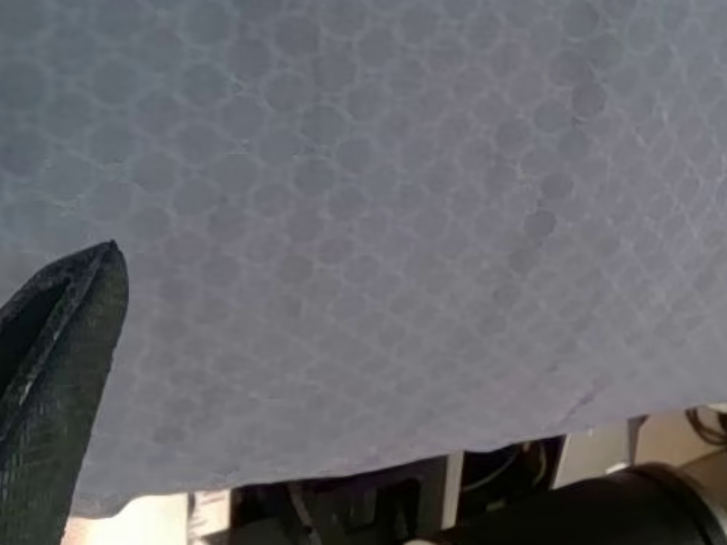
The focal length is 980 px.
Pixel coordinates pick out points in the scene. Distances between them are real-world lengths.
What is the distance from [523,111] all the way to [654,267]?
67 mm

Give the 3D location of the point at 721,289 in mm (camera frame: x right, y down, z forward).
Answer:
(92, 4, 247)

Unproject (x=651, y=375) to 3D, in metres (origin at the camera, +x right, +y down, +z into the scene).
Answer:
(0.077, 0.028, 0.258)

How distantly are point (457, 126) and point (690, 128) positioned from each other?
0.201 feet

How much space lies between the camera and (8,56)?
0.437 ft

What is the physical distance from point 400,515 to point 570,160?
22.11 inches

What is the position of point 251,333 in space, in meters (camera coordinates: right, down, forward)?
(-0.020, 0.011, 0.179)

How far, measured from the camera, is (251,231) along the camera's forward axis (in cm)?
16.7

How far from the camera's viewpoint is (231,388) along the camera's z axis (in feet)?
0.615

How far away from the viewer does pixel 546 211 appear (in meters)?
0.199

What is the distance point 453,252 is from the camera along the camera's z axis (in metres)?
0.192

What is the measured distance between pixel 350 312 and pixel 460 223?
0.090 feet

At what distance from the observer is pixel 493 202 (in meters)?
0.190

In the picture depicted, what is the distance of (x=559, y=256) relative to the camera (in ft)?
0.684

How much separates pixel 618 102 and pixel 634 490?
1.289 feet

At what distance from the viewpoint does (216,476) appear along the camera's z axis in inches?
8.40

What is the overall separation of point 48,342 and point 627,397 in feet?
0.632

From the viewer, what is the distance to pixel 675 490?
54.0cm
